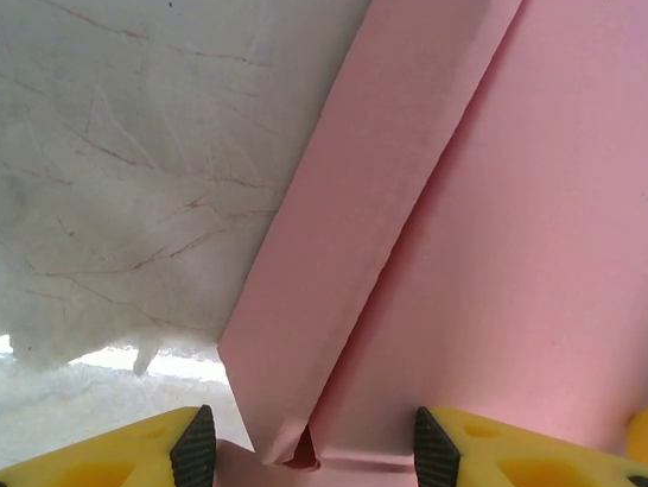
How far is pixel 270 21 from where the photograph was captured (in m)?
0.099

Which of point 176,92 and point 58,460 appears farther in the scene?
point 176,92

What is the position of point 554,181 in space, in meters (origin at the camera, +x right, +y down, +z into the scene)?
(0.047, -0.013, 0.095)

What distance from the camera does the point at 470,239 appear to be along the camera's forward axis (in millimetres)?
89

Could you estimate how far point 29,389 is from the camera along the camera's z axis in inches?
3.94

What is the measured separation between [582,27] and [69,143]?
0.324 ft

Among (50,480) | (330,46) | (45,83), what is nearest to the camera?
(50,480)

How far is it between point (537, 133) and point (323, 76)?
0.157ft

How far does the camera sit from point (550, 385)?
0.373 ft

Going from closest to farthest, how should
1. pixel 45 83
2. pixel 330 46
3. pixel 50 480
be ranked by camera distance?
pixel 50 480, pixel 45 83, pixel 330 46

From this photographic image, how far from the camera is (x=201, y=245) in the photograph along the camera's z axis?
0.108 meters

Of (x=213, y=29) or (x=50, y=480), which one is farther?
(x=213, y=29)

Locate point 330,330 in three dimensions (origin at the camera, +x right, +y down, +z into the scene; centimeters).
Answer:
(0.1, 1.5, 8.2)

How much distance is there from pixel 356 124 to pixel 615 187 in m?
0.061

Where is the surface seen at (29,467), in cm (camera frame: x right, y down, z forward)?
(-4.2, 3.2, 6.4)

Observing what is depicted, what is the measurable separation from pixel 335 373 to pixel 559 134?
0.063m

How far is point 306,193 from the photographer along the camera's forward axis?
0.336ft

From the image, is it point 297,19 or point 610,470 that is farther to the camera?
point 297,19

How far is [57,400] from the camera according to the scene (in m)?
0.104

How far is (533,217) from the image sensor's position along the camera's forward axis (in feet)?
0.312

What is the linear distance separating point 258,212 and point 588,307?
0.082 meters

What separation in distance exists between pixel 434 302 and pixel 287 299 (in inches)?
1.15

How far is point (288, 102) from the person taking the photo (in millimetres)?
106
